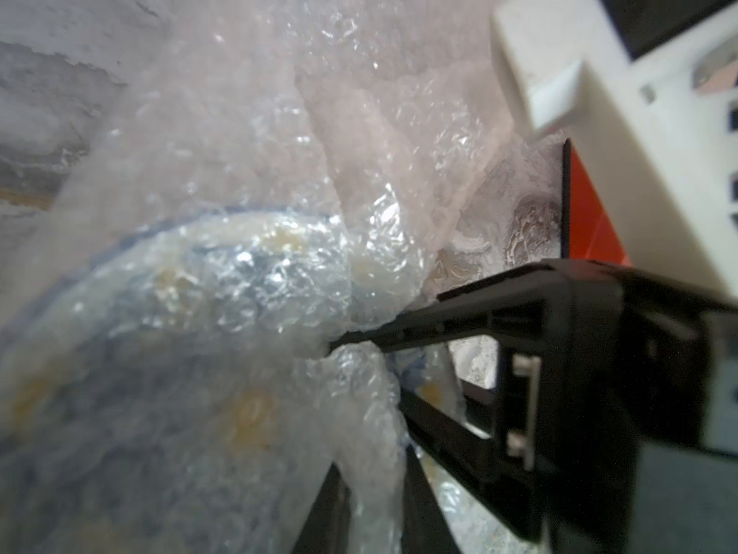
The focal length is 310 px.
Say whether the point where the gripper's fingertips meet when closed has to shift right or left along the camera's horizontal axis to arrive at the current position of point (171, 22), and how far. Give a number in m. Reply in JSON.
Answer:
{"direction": "left", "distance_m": 0.078}

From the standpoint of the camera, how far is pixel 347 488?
0.246 feet

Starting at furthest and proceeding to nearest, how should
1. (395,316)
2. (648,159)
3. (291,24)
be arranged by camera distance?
1. (291,24)
2. (395,316)
3. (648,159)

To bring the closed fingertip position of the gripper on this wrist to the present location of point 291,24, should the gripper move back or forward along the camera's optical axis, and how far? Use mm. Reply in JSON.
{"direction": "forward", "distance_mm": 56}

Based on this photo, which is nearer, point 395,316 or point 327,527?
point 327,527

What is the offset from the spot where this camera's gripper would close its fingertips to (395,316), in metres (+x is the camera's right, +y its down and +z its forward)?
(0.007, -0.039, 0.018)

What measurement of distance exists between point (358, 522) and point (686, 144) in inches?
4.06

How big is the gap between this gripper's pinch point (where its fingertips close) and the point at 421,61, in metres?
0.209

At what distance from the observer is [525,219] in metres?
0.244

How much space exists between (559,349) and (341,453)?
2.42 inches

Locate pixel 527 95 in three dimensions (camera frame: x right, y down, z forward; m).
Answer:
(0.034, -0.037, 0.067)

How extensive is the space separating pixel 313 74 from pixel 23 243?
12.6 cm

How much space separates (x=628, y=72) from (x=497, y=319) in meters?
0.056

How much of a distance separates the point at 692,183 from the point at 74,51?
17.5 cm

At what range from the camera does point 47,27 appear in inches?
4.04

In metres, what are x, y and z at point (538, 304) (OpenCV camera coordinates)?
(0.041, 0.006, 0.074)

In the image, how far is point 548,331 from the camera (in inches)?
2.68

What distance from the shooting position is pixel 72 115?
103 mm

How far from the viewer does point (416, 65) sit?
194 mm

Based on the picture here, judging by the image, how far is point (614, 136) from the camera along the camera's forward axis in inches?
2.63

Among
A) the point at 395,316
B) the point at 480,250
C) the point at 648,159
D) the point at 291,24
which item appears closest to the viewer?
the point at 648,159

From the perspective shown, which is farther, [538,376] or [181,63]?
[181,63]

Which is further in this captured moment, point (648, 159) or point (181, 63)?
point (181, 63)

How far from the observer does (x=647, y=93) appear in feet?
0.202

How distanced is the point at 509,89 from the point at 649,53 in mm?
26

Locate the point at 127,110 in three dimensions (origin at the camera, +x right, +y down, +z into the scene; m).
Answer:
(-0.084, -0.054, 0.112)

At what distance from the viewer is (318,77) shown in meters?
0.154
